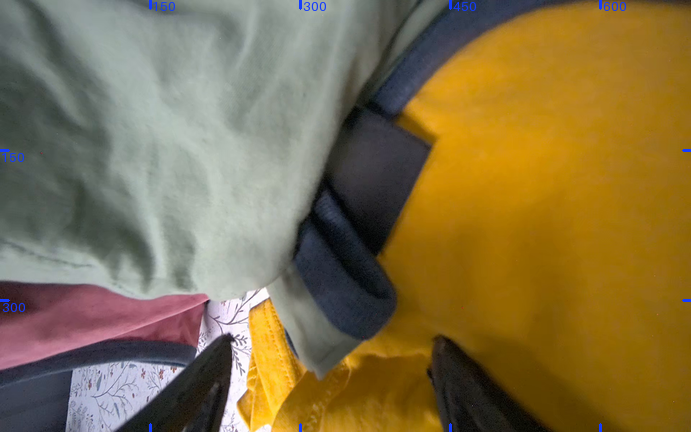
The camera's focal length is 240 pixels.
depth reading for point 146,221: 4.2 inches
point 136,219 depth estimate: 4.2 inches
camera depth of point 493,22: 2.8 inches
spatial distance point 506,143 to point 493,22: 1.3 inches
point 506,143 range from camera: 3.0 inches
